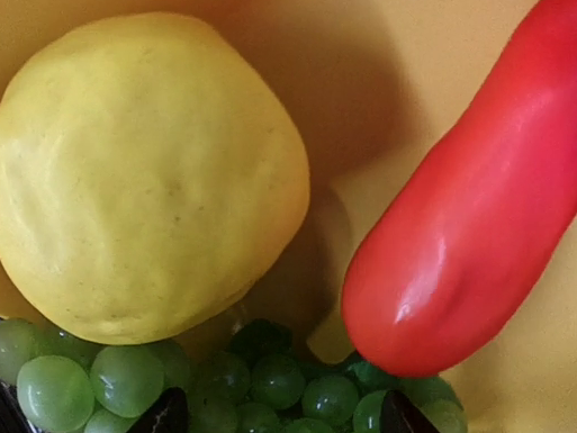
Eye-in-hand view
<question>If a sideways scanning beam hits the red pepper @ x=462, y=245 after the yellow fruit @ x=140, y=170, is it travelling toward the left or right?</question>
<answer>right</answer>
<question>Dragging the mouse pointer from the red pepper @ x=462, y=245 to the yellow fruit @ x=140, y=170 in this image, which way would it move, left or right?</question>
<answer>left</answer>
